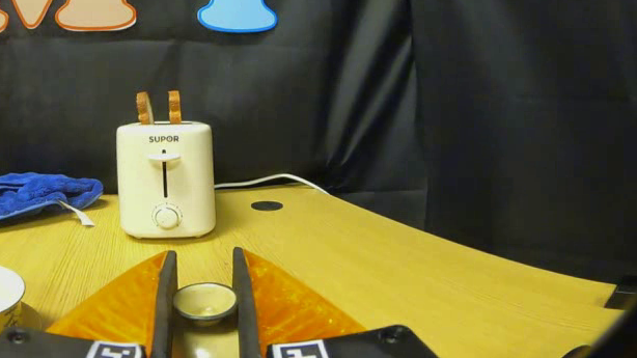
In this image, pixel <392, 158> is behind pixel <2, 109> by roughly 40.7 cm.
In this image, pixel <286, 149> is behind pixel <193, 222> by roughly 30.8 cm.
The estimated depth of pixel <19, 55> from the camera is 38.8 cm.
Pixel <135, 3> lies at roughly 48.5 cm from the camera.
The z-distance from the camera to pixel <49, 66> is 43.3 cm.
